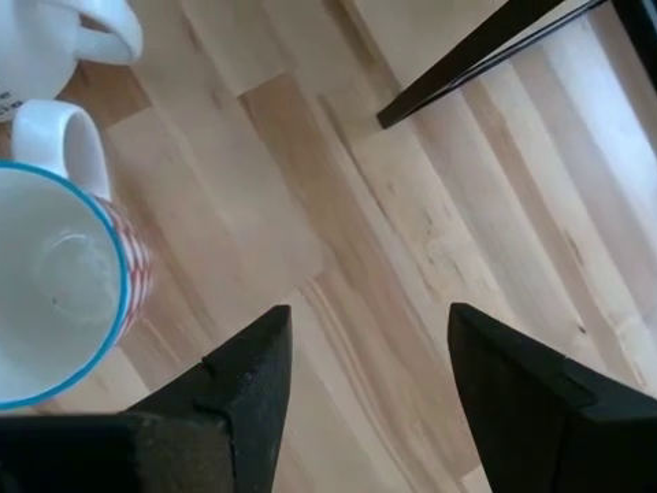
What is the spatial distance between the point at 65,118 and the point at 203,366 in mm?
142

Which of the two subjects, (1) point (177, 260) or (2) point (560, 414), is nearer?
(2) point (560, 414)

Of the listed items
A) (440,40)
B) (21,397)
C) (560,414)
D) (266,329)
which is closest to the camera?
(560,414)

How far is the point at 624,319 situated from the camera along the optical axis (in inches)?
12.66

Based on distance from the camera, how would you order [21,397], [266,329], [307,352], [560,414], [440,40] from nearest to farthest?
[560,414], [266,329], [21,397], [440,40], [307,352]

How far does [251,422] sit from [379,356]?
22.8 cm

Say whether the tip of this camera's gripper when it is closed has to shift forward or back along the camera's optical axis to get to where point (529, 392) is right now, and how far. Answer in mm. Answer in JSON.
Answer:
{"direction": "back", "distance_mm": 38}

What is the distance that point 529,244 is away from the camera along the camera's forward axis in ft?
1.01

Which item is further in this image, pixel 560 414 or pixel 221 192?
pixel 221 192

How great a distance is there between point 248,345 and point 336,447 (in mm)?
229

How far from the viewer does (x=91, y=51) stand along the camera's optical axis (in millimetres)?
231

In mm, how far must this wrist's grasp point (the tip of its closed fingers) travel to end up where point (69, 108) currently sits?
147

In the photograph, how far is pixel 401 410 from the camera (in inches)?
11.37

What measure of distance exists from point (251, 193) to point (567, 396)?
0.755ft

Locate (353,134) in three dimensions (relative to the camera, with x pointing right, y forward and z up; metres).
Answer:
(0.016, 0.284, 0.071)

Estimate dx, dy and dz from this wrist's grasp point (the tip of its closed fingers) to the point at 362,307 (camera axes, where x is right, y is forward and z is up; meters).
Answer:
(0.010, 0.175, -0.020)

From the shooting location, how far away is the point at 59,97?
0.25 meters

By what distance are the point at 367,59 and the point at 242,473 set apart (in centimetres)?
27.2

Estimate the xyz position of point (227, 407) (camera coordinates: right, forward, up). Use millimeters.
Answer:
(-13, 59, -21)

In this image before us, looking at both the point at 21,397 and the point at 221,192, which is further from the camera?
the point at 221,192

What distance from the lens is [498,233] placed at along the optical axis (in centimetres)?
30.3

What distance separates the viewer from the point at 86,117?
187mm

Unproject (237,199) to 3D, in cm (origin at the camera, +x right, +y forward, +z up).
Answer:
(-5.5, 27.0, 2.9)

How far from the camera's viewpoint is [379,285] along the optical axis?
287 mm

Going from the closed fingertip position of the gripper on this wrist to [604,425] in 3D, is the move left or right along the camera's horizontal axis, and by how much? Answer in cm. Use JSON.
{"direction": "right", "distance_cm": 2.3}

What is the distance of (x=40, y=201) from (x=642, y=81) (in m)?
0.40

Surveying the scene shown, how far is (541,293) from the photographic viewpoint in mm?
309
